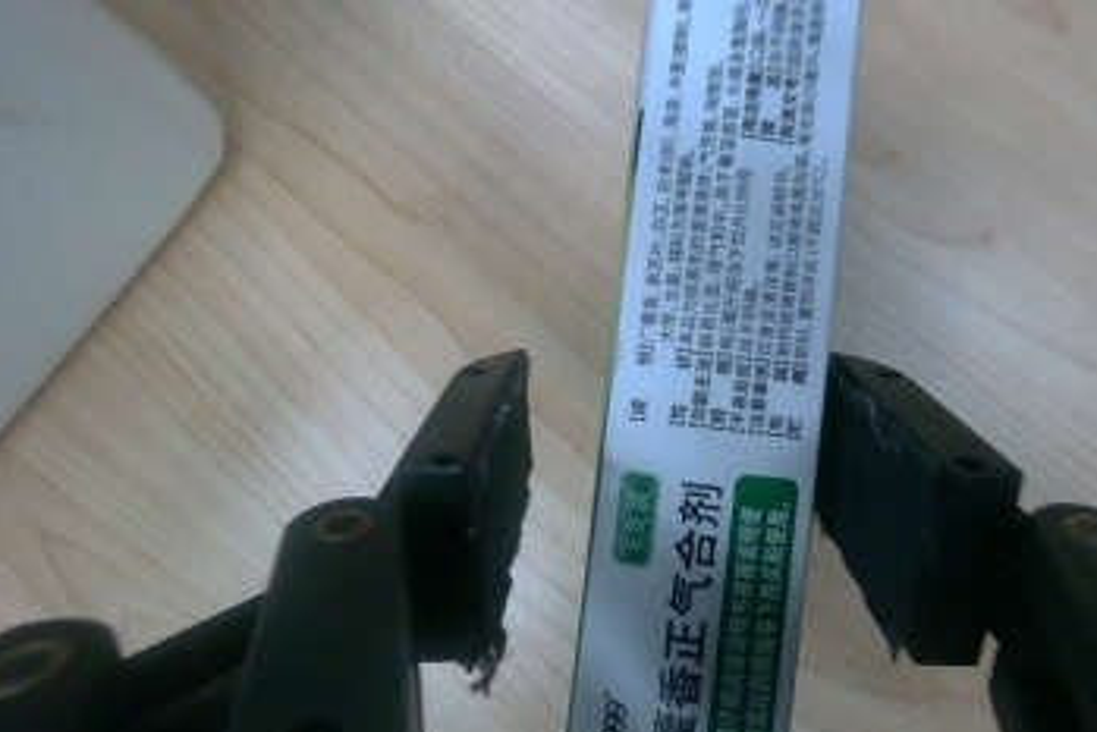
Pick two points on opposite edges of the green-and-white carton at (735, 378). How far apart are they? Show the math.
True span ≈ 2.6 cm
Edges: (618, 366), (821, 388)
Apparent span = √((821 - 618)² + (388 - 366)²) = 204 px
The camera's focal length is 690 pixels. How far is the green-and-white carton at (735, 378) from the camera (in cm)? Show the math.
Depth = focal length · true span / apparent span = 690 · 2.6 / 204 = 8.8 cm
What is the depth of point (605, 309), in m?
0.18
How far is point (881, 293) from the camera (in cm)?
18.0
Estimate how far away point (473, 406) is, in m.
0.09
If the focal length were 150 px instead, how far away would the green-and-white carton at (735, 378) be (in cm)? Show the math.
Depth = focal length · true span / apparent span = 150 · 2.6 / 204 = 1.9 cm
